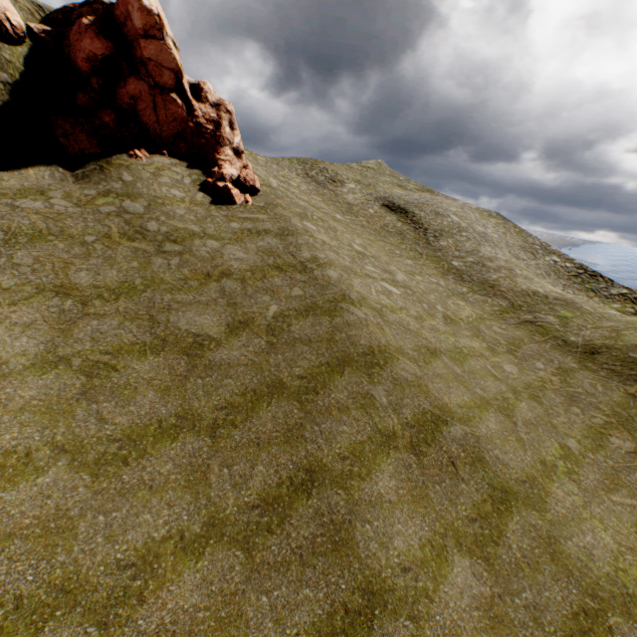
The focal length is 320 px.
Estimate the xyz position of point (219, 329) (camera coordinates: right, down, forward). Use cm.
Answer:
(-393, 45, 1262)

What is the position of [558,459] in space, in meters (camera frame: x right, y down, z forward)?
(9.86, 5.78, 13.06)

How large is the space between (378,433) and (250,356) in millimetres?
5410

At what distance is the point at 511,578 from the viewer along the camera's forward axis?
8.87 metres

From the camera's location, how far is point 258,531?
327 inches

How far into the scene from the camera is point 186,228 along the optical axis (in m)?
16.1

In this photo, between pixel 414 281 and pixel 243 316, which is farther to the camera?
pixel 414 281

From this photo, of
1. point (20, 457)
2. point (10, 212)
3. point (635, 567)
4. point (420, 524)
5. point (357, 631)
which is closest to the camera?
point (357, 631)

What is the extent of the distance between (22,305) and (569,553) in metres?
19.3

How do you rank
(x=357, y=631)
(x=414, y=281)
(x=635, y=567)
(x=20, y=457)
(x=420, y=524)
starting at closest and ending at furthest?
(x=357, y=631) < (x=20, y=457) < (x=420, y=524) < (x=635, y=567) < (x=414, y=281)

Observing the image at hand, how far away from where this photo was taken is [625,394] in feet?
56.0

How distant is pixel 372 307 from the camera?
1612cm

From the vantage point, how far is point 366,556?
8.22m

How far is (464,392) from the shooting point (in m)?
14.3

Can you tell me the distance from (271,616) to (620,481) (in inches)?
577

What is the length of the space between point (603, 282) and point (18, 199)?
5668cm

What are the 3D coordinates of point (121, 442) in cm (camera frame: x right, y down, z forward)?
(-556, 350, 901)

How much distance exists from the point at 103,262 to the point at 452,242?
101 ft

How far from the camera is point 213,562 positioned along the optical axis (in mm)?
7660

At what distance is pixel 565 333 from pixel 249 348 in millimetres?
22164

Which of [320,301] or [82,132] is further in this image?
[82,132]

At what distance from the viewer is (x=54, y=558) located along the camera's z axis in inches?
272

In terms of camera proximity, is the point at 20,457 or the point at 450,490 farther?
the point at 450,490
